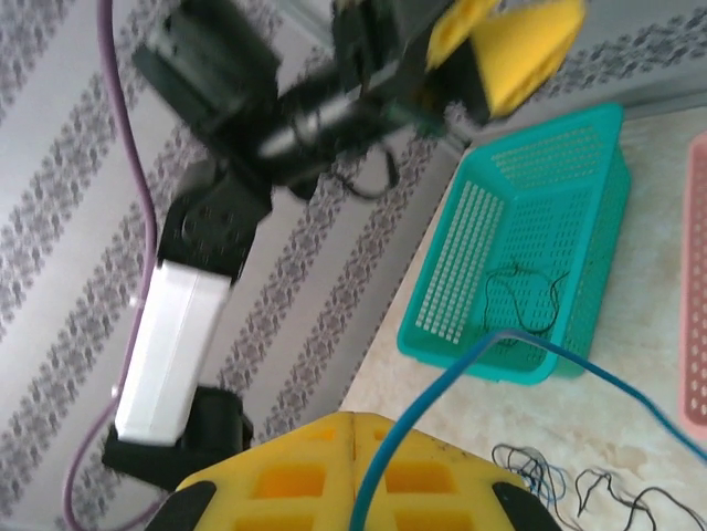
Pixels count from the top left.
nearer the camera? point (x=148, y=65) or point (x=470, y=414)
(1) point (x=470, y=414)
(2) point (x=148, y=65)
(2)
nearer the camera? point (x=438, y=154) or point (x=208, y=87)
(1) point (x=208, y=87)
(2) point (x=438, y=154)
(1)
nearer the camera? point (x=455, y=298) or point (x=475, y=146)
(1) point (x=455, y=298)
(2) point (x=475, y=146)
(1)
